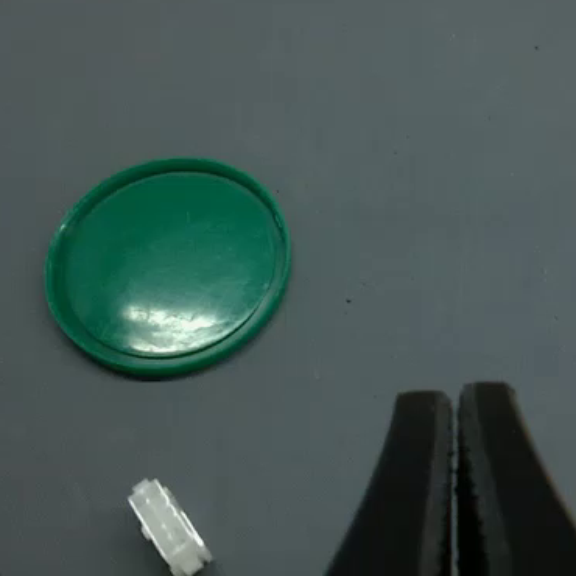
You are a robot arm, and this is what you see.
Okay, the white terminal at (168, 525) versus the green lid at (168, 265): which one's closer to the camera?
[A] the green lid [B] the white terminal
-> [B] the white terminal
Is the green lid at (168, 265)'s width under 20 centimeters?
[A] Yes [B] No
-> [A] Yes
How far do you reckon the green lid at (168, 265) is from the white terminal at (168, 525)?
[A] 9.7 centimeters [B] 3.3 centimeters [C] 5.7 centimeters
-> [A] 9.7 centimeters
